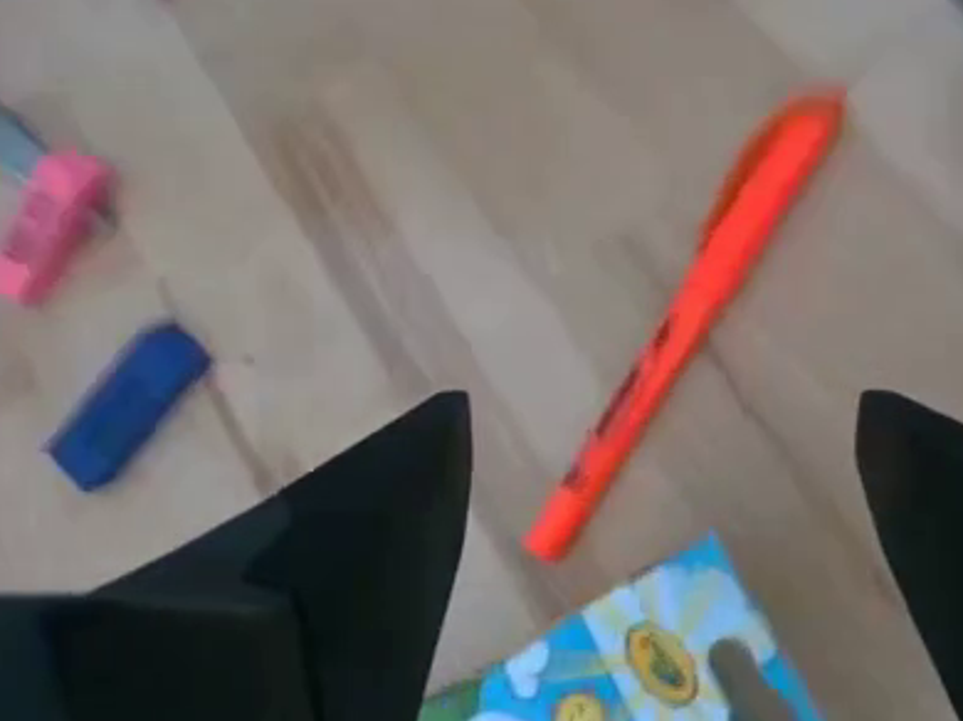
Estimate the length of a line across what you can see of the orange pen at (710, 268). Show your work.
Physical span ≈ 13.6 cm
Opposite edges: (530, 551), (824, 91)
Span in the image = √((824 - 530)² + (551 - 91)²) = 546 px
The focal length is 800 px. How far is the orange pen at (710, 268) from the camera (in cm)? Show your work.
Distance = focal length · physical span / span in the image = 800 · 13.6 / 546 = 19.9 cm
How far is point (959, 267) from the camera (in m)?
0.191
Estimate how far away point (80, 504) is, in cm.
22.7
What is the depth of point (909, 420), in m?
0.095
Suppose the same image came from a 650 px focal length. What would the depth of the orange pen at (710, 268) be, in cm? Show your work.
Distance = focal length · physical span / span in the image = 650 · 13.6 / 546 = 16.2 cm
